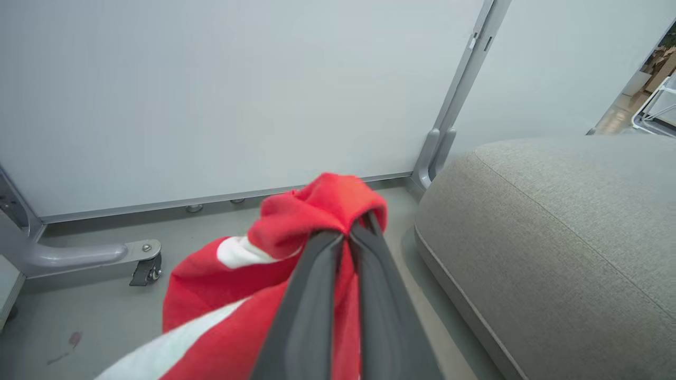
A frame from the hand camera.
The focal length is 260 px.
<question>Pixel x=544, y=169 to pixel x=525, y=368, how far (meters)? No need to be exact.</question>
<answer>0.32</answer>
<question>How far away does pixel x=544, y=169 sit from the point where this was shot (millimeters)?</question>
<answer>422</answer>
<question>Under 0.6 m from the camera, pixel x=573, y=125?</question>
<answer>No.</answer>
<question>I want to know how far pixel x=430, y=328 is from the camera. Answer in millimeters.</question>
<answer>531</answer>
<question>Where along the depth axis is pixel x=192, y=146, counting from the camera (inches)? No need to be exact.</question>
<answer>20</answer>
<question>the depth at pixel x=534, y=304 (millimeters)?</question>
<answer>360</answer>
